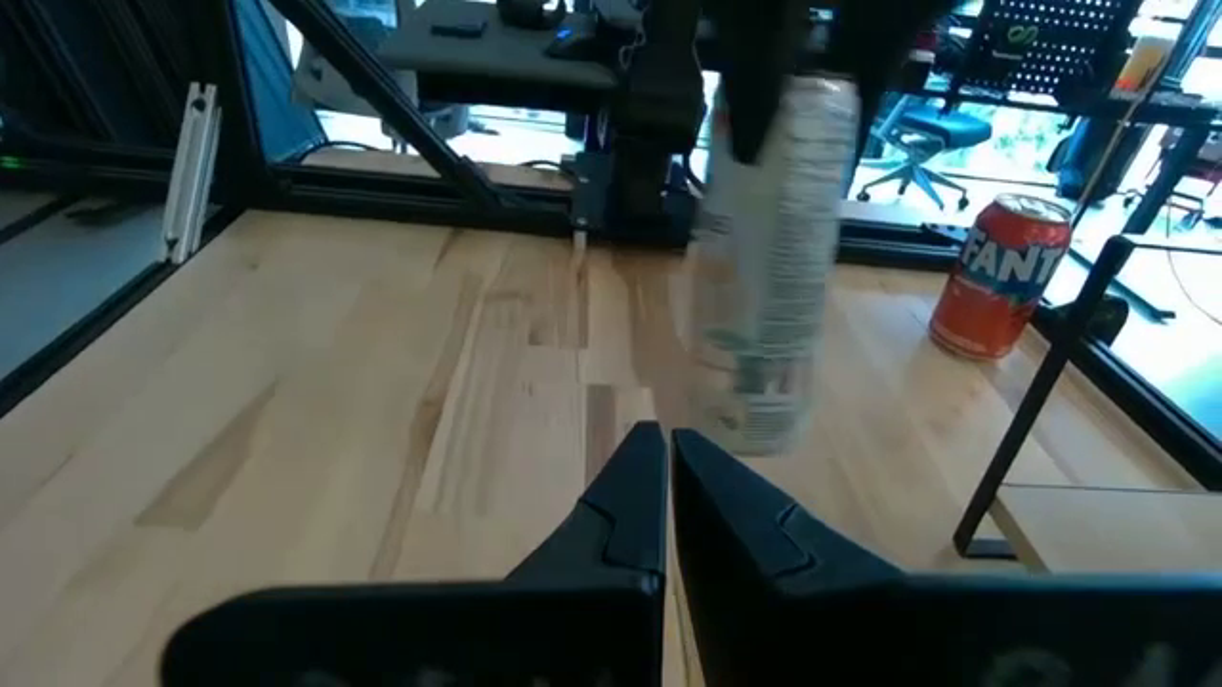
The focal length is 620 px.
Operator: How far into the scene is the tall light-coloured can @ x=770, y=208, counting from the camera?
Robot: Somewhere near 23.4 cm.
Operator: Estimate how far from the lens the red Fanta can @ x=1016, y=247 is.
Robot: The camera is 44.4 cm from the red Fanta can @ x=1016, y=247.
